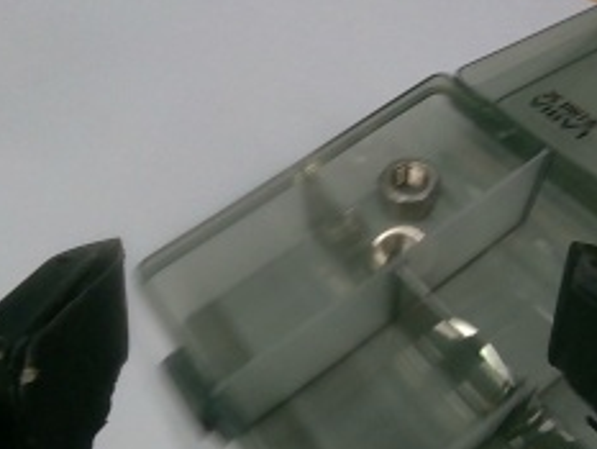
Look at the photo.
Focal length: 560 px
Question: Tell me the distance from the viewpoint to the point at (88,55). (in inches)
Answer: Relative to the camera, the point at (88,55) sits at a depth of 11.8 inches.

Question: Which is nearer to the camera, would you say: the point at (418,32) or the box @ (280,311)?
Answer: Looking at the point at (418,32) and the box @ (280,311), the camera sits closer to the box @ (280,311).

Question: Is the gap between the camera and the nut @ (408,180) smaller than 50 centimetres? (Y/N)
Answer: Y

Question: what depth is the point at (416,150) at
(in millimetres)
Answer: From the viewpoint of this photo, the point at (416,150) is 221 millimetres away.

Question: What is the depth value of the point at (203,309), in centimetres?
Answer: In camera coordinates, the point at (203,309) has a depth of 20.5 centimetres.

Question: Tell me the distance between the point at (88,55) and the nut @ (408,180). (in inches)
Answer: Measured in 3D, the distance from the point at (88,55) to the nut @ (408,180) is 7.5 inches.

